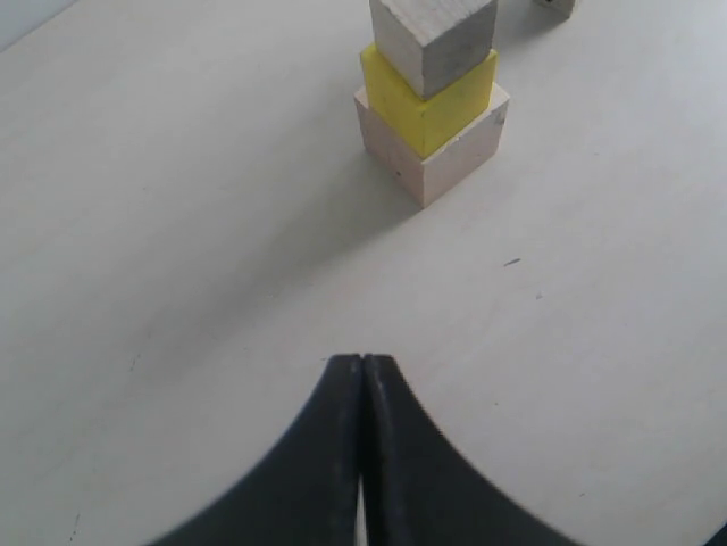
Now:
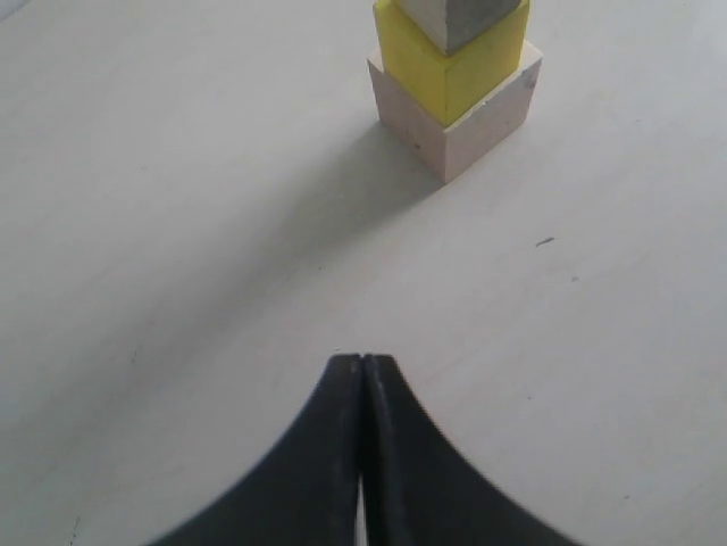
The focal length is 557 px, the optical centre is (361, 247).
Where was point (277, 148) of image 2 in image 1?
[270, 172]
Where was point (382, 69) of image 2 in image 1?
[367, 106]
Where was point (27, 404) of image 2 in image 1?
[32, 409]
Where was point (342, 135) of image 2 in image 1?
[330, 162]
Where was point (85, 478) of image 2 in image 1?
[87, 478]
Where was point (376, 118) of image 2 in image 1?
[361, 147]
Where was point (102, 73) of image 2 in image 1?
[106, 99]
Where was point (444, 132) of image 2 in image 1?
[422, 164]
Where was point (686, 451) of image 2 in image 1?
[635, 451]
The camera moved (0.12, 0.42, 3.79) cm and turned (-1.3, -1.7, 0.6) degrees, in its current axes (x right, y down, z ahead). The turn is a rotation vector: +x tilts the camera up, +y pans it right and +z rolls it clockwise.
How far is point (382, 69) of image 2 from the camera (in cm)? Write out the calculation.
Match in image 1: (367, 106)
Lens distortion: small
Corrected for the turn = (367, 106) rotated by (1.3, 1.7, -0.6) degrees = (382, 92)
Parallax in y = 92 - 69 = 23 px
Pixels from centre = 92 - 247 = -155 px
Depth = (focal length * move down - pixels from centre * move ahead) / parallax = (557 * 0.42 - (-155) * 3.79) / 23 = (233.94 - (-587.45)) / 23 = 821.39 / 23 = 35.7 cm
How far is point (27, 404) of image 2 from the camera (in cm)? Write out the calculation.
Match in image 1: (32, 409)
Lens distortion: small
Corrected for the turn = (32, 409) rotated by (1.3, 1.7, -0.6) degrees = (57, 396)
Parallax in x = 57 - 27 = 30 px
Pixels from centre = 57 - 361 = -304 px
Depth = (focal length * move right - pixels from centre * move ahead) / parallax = (557 * 0.12 - (-304) * 3.79) / 30 = (66.84 - (-1152.16)) / 30 = 1219 / 30 = 40.6 cm
